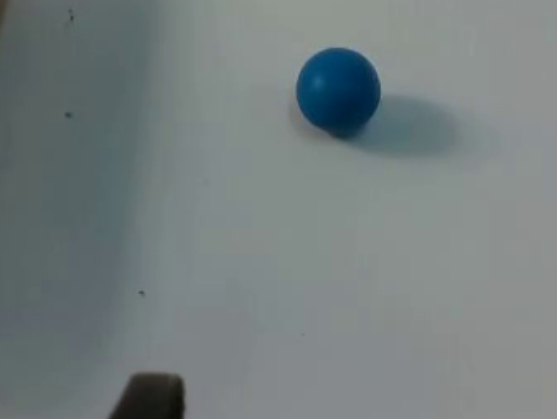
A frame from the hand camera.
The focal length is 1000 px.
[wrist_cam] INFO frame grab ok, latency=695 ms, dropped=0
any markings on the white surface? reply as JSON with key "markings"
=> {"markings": "a few small dark specks, mostly toward the left"}
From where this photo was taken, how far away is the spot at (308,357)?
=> Approximately 42.9 cm
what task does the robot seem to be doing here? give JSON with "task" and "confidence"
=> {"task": "possibly reaching for or picking up the blue ball", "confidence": "low"}
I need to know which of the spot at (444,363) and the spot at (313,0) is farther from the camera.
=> The spot at (313,0)
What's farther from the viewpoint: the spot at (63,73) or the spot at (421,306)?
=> The spot at (63,73)
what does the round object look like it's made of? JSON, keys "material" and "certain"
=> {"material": "smooth plastic or rubber", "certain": false}
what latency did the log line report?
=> 695 ms
